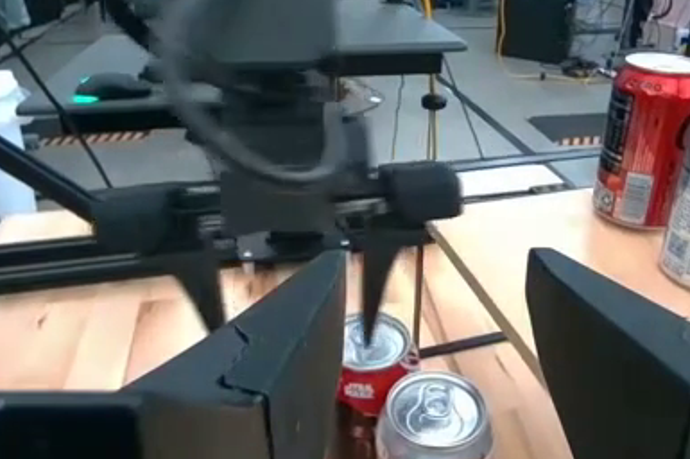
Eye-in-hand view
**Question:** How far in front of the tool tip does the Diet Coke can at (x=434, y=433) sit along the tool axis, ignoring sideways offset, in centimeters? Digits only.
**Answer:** 14

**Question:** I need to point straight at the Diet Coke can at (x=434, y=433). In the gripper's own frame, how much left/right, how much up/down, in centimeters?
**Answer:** right 1, then down 18

